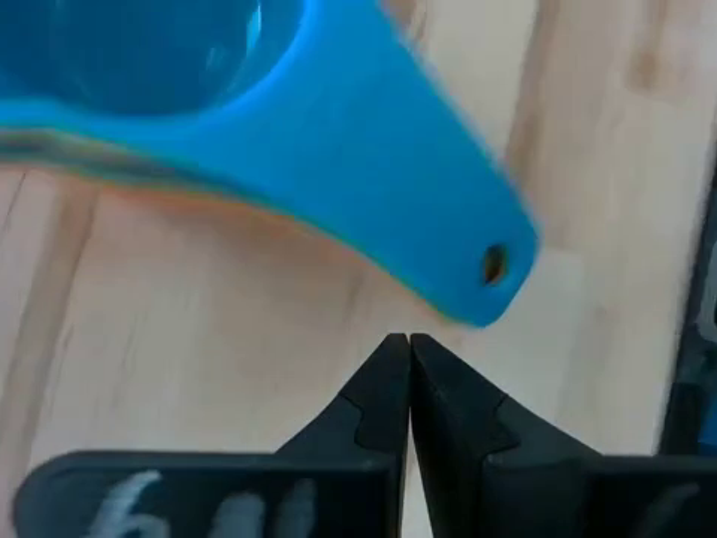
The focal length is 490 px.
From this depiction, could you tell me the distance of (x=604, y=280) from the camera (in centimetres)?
18.2

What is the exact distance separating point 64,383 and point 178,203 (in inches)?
2.32

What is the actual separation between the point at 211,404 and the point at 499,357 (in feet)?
0.322

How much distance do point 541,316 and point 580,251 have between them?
0.029 m

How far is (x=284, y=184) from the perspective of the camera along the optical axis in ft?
0.290

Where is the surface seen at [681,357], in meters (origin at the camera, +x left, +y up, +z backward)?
(-0.131, -0.036, -0.191)

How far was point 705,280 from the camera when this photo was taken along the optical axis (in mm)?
184

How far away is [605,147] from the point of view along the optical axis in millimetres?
182

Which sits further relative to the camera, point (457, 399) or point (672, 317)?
point (672, 317)

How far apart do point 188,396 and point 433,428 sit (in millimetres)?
90

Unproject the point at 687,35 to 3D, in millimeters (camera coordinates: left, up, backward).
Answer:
(-134, 95, -192)

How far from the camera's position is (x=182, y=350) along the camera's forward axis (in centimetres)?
14.3

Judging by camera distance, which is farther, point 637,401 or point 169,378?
point 637,401

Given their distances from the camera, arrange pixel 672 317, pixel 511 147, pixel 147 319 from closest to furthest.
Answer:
pixel 147 319
pixel 511 147
pixel 672 317

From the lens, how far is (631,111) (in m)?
0.185

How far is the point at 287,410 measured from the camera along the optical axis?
0.496ft

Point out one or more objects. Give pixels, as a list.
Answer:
- teal handle [463, 269]

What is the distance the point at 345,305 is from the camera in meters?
0.156
